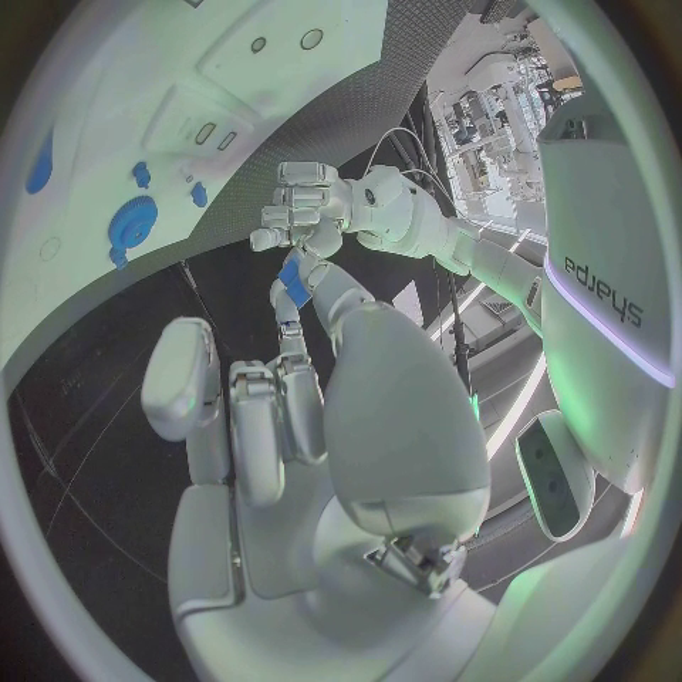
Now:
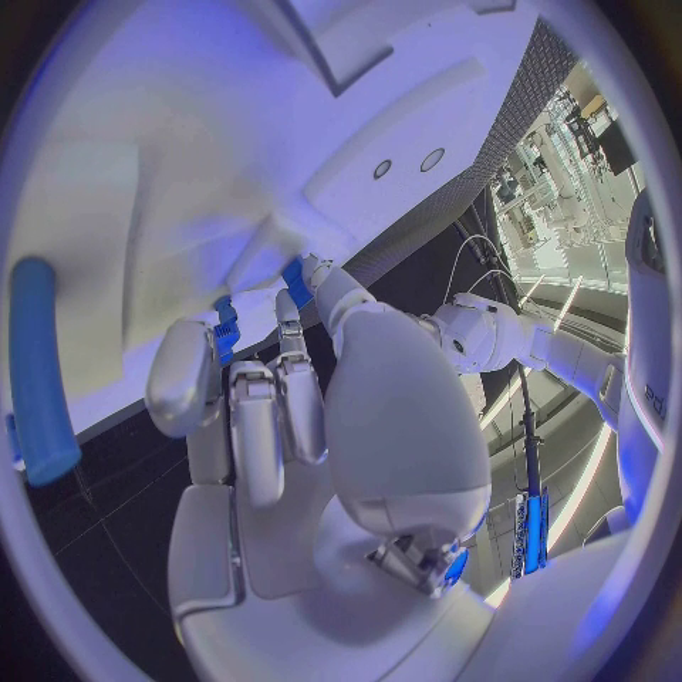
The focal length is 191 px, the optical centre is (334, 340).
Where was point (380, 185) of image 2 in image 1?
[262, 60]
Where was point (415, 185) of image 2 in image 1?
[307, 64]
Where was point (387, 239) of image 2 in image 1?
[301, 128]
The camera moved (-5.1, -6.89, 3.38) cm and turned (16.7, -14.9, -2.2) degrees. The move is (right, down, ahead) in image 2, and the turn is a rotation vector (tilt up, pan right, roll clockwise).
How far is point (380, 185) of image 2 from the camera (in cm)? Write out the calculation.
In image 1: (262, 60)
Lens distortion: too large to triangulate
Estimated depth ≈ 10.6 cm
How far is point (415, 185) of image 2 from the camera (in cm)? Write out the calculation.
In image 1: (307, 64)
Lens distortion: too large to triangulate
Estimated depth ≈ 13.4 cm
